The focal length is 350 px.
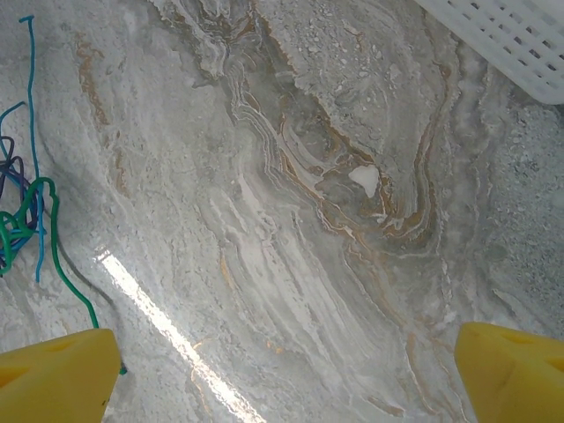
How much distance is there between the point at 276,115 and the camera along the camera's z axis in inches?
9.22

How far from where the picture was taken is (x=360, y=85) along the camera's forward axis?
0.763 ft

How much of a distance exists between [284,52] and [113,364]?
214 mm

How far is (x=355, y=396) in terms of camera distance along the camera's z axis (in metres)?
0.220

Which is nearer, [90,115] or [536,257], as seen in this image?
[536,257]

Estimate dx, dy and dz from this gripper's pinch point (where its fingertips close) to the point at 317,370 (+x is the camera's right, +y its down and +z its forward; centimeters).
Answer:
(2.1, 6.8, 12.9)

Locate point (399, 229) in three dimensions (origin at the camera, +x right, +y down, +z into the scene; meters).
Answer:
(0.076, 0.012, 0.225)

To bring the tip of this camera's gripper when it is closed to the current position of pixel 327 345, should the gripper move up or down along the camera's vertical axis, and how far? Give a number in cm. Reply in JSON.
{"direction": "down", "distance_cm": 5.2}

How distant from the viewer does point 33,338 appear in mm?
233

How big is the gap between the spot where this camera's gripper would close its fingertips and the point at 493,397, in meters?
0.050

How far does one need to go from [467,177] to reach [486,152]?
0.81 inches

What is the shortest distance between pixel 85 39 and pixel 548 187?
33.4 cm

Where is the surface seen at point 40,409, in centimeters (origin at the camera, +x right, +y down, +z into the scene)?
(-4.7, 3.9, 6.7)

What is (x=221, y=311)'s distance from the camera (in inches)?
8.97

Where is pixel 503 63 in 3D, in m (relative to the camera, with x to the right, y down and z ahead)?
(0.136, -0.092, 0.211)

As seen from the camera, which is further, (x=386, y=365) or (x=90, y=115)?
(x=90, y=115)

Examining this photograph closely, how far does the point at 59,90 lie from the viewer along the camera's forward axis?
243mm

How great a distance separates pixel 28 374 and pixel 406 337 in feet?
0.679

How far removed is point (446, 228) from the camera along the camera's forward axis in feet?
0.735

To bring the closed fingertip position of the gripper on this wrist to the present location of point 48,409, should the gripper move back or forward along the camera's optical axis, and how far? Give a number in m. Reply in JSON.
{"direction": "back", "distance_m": 0.025}

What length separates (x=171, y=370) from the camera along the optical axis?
22.7cm

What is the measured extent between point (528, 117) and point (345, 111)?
12.0 cm

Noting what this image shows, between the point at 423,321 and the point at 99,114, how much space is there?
0.858ft

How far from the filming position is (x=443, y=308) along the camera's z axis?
0.221 m

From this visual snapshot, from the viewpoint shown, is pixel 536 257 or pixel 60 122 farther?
pixel 60 122
